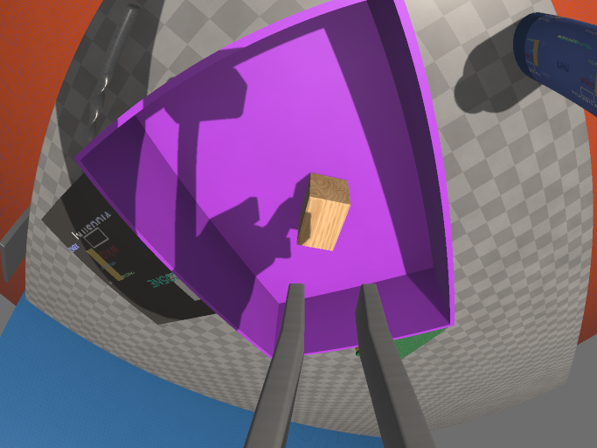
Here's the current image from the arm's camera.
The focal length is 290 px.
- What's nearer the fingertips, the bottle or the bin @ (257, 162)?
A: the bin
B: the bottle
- A
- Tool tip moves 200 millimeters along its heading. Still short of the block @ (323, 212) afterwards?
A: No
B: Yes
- A
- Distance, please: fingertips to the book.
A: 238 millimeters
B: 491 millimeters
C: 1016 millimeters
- A
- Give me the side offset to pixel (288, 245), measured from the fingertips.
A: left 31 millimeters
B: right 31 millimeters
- A
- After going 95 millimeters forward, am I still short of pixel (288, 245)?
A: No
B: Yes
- B
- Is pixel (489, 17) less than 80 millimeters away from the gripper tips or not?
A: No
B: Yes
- A
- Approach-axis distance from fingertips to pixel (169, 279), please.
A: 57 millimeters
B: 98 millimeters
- B
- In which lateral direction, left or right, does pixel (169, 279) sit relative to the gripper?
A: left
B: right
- A
